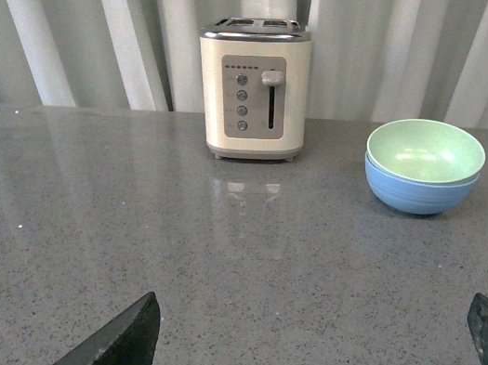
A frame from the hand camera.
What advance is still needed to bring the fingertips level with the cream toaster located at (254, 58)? 0.445 m
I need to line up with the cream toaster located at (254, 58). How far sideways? Left by 0.036 m
